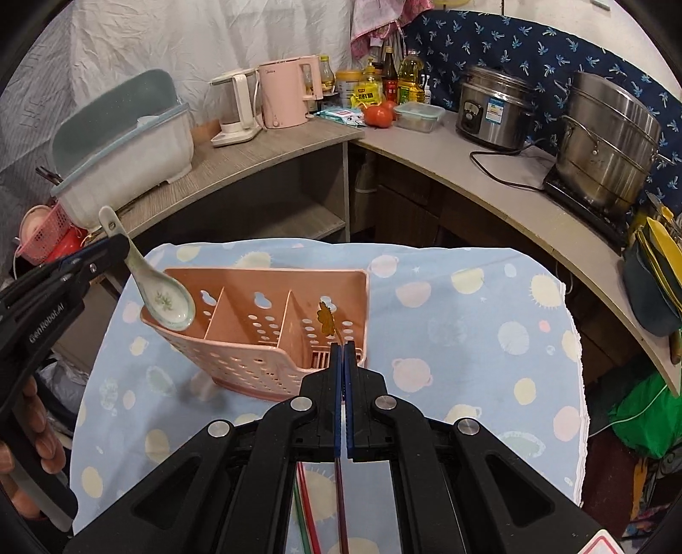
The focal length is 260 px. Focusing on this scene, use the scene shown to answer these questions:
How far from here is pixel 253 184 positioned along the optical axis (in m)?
0.973

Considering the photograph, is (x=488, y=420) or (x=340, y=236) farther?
(x=340, y=236)

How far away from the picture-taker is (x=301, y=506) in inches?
7.48

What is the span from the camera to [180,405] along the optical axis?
261 millimetres

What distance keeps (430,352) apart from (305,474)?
7.76 inches

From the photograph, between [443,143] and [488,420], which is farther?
[443,143]

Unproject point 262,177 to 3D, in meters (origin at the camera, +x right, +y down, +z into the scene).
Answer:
(-0.310, -0.399, 0.973)

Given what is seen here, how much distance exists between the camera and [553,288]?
31.4 centimetres

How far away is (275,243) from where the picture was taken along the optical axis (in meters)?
0.419

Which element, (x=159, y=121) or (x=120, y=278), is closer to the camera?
(x=159, y=121)

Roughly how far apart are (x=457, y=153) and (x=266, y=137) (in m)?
0.544

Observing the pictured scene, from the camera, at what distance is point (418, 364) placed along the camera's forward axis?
28.3cm

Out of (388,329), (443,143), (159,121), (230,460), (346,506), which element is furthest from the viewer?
(443,143)

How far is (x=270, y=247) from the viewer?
0.414 metres

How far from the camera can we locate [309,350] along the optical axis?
277 millimetres

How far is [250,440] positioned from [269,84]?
0.853 meters

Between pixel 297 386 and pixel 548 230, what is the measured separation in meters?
0.539

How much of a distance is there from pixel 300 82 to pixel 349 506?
94.7cm

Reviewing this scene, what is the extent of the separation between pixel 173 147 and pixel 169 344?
46.0cm

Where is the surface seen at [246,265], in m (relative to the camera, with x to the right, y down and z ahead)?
(-0.145, -0.018, 0.389)

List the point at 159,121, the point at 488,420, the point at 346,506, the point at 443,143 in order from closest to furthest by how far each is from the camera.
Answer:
the point at 346,506 → the point at 488,420 → the point at 159,121 → the point at 443,143

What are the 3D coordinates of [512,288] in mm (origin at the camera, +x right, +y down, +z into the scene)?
(247, 15, 326)

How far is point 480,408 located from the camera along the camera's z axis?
23.8 cm
